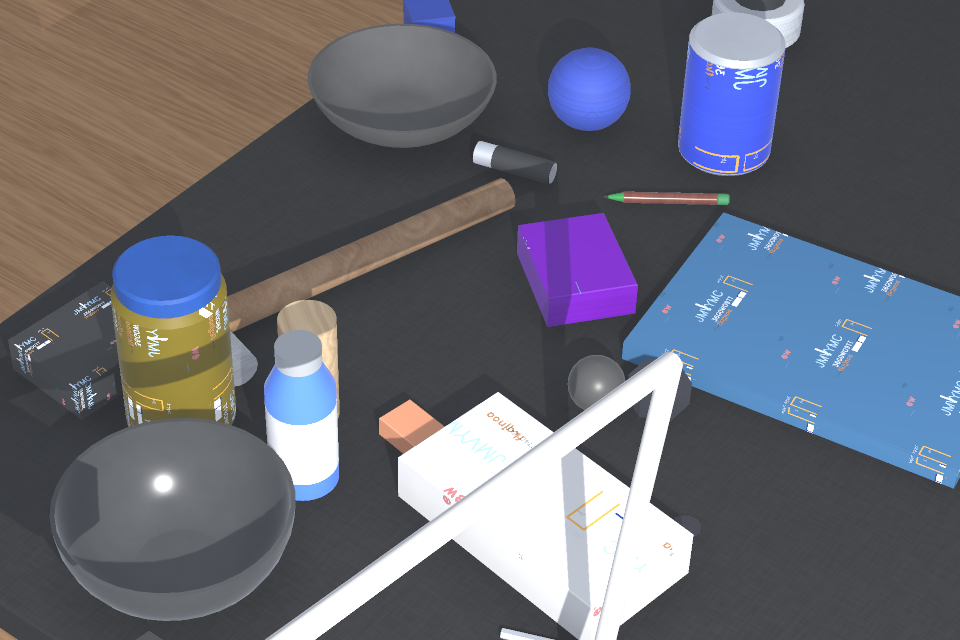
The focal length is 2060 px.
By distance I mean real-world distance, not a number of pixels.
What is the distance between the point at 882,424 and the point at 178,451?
1.555ft

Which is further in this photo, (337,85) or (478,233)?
(337,85)

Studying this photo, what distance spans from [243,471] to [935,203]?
2.001 feet

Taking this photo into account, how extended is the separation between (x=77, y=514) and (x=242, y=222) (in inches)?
13.57

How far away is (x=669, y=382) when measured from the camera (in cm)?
105.5

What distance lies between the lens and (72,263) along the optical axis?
262.5 cm

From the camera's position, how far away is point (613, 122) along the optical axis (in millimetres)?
1652

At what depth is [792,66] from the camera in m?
1.744

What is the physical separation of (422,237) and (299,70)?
1.463 metres

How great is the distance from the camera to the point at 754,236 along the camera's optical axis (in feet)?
5.079

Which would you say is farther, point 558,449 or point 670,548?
point 670,548

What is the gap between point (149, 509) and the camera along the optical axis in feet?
4.381

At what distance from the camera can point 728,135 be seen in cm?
159.8

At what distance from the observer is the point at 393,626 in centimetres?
128.1

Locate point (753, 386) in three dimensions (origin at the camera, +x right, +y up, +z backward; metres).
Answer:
(0.189, -0.046, -1.426)

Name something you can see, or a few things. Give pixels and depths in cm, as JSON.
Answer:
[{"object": "ball", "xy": [589, 89], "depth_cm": 162.2}, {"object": "hammer", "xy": [358, 262], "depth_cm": 151.1}]

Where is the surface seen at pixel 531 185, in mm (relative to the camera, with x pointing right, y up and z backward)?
(40, 105, -1615)

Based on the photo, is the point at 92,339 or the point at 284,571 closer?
the point at 284,571
